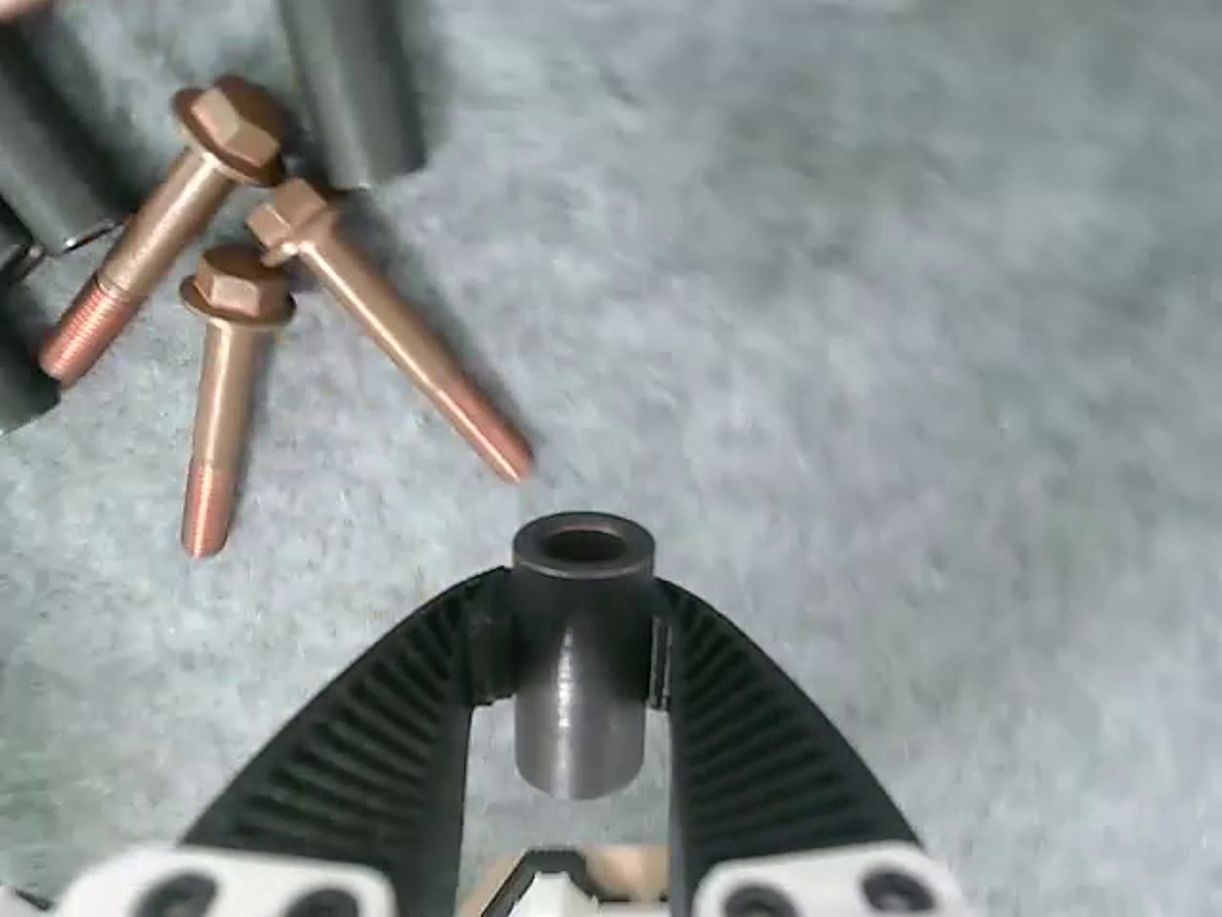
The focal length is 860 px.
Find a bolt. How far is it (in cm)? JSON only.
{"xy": [294, 224], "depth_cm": 15.4}
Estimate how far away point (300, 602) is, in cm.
21.5
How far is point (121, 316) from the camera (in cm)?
17.1
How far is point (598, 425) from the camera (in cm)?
19.1
